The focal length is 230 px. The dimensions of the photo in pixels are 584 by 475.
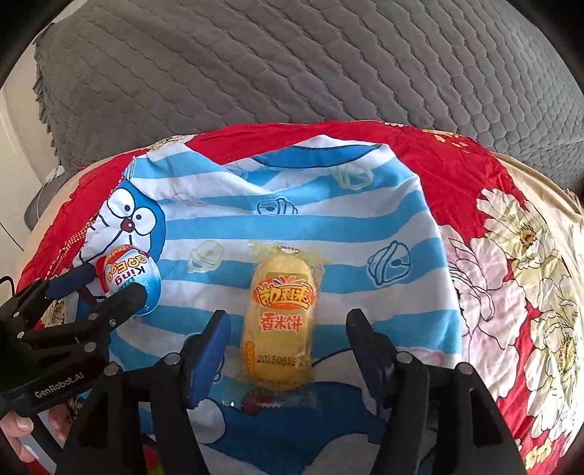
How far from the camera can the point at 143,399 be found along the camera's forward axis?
57 mm

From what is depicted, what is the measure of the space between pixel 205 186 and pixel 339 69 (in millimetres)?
331

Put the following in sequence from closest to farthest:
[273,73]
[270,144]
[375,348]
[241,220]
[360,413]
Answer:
[375,348] < [360,413] < [241,220] < [270,144] < [273,73]

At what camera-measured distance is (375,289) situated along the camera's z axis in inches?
5.50

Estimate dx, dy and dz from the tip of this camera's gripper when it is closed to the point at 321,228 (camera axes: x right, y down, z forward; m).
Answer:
(0.024, -0.058, 0.050)

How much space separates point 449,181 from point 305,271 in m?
0.208

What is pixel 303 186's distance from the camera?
18.1cm

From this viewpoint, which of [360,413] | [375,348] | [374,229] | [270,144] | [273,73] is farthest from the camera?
[273,73]

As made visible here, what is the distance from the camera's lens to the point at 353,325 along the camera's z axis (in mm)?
98

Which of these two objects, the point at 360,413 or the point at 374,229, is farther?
the point at 374,229

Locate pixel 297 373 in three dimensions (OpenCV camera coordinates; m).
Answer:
(0.003, 0.060, 0.103)

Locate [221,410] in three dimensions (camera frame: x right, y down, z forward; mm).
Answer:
(-43, 96, 110)

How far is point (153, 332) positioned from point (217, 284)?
0.211ft

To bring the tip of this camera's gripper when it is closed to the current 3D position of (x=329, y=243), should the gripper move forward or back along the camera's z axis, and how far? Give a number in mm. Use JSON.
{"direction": "forward", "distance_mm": 42}

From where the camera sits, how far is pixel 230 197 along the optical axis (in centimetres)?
17.9

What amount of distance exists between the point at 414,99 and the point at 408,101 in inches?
0.61

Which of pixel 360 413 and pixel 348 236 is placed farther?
pixel 348 236

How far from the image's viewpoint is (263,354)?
10.6cm

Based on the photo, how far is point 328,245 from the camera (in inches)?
6.72

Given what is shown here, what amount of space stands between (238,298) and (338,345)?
2.95 inches

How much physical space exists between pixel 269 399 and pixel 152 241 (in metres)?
0.189

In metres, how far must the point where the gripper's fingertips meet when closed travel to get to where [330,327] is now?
0.027

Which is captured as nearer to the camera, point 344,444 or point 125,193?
point 344,444

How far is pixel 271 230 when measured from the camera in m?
0.183

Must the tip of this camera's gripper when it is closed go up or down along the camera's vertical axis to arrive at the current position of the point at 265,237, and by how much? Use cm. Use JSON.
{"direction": "up", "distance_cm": 5.1}

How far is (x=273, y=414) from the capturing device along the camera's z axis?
0.349 feet

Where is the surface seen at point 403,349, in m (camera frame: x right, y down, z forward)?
(0.055, 0.046, 0.092)
